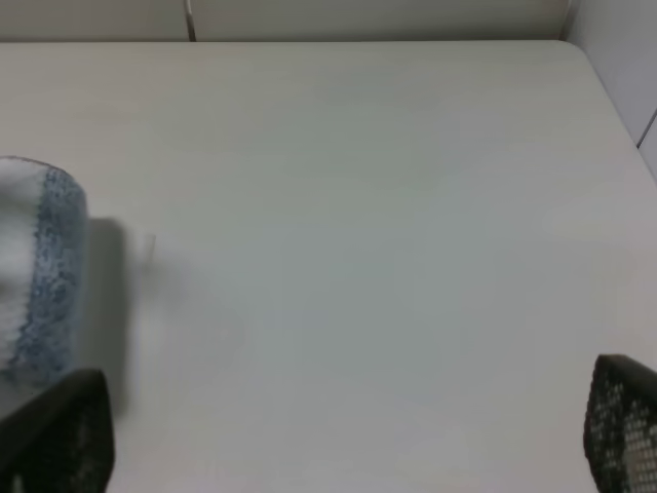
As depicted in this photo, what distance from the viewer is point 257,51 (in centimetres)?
64.8

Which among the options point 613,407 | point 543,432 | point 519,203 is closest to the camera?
point 613,407

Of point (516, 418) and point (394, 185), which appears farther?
point (394, 185)

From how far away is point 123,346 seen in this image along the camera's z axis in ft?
1.36

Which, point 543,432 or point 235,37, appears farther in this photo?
point 235,37

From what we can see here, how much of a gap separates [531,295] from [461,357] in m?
0.08

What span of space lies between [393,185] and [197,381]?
23.1cm

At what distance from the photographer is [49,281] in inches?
14.73

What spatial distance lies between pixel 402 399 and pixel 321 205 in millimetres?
178

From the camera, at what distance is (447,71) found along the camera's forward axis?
0.64m

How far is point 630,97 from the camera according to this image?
58.7cm

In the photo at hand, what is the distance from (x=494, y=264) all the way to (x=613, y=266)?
3.51 inches

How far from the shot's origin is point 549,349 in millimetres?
422

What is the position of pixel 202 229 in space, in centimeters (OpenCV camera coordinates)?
(-9.9, -1.4, 48.5)

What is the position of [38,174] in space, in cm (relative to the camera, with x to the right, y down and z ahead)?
(-19.5, -4.9, 42.0)

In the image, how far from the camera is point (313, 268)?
46.2 centimetres

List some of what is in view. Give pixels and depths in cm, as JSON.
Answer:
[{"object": "towel", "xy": [36, 267], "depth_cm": 37.7}]

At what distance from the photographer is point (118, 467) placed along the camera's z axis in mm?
363
